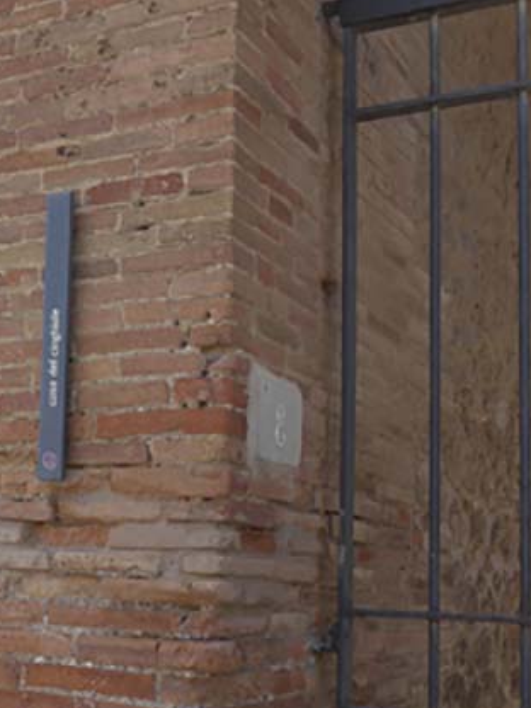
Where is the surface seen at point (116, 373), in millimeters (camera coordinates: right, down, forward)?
(-307, 41, 2474)

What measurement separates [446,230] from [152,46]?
158 centimetres

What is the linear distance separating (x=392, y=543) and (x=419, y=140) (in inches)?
45.6

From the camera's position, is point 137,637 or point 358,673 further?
point 358,673

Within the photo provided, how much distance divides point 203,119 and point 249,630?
104 centimetres

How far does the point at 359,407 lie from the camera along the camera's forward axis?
3.02 metres

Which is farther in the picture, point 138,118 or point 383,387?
point 383,387

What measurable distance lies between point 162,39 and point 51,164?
0.36 m

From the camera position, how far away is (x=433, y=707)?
2701 mm

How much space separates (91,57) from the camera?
8.70ft

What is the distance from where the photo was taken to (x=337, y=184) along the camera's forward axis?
9.76 feet

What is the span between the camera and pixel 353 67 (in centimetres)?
297

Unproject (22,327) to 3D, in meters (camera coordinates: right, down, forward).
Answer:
(-0.53, -0.06, 2.60)

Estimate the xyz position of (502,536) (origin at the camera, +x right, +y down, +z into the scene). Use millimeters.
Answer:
(831, 651, 4367)

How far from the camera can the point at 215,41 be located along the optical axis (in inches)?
98.7

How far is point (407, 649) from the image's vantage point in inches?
129

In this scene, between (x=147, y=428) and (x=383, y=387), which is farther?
(x=383, y=387)

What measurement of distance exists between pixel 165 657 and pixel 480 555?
202cm

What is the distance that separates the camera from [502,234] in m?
4.54

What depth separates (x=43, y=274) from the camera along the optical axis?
8.47 ft

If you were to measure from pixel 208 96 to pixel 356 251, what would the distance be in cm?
65
